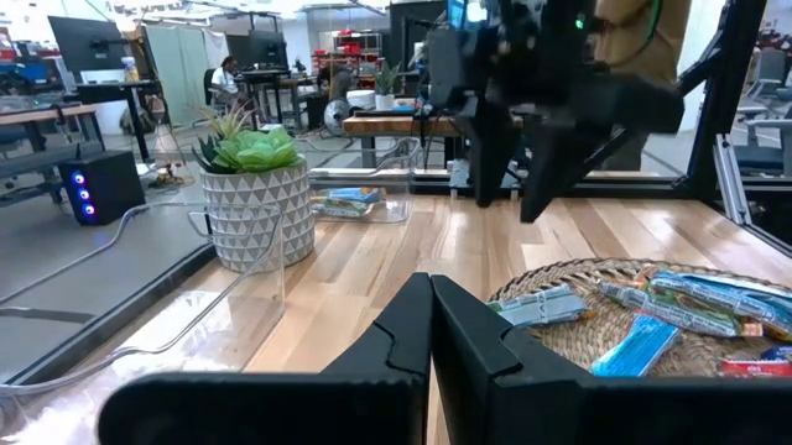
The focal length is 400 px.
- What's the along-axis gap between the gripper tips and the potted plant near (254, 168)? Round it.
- 36 cm
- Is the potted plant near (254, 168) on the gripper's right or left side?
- left
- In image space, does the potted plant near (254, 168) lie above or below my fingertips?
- above
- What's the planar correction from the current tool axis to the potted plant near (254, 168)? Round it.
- left by 18 cm / down by 4 cm
